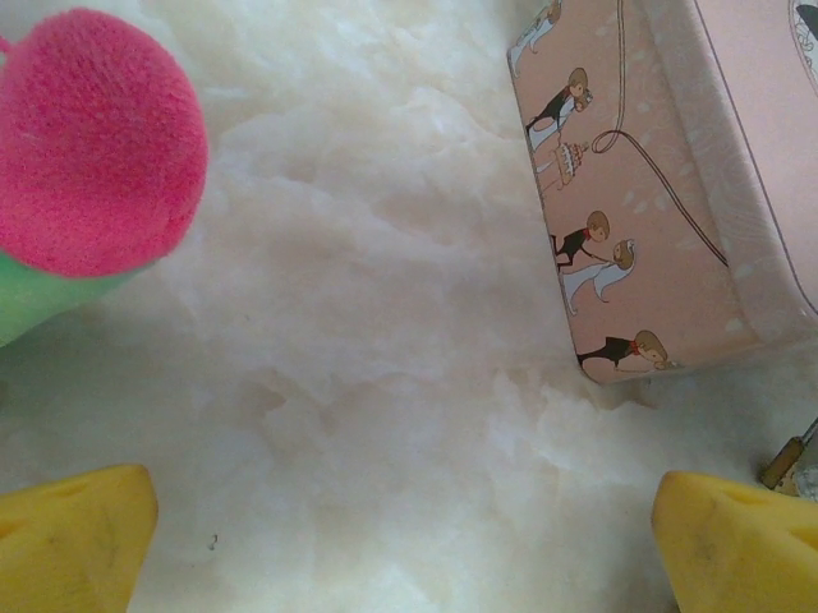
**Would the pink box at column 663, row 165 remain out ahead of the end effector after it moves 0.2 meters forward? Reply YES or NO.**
NO

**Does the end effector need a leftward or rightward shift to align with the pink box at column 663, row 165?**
right

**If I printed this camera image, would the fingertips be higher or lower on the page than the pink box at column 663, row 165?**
lower

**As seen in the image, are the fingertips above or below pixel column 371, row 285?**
below

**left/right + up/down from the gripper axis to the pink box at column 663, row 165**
right 0.089 meters and up 0.042 meters

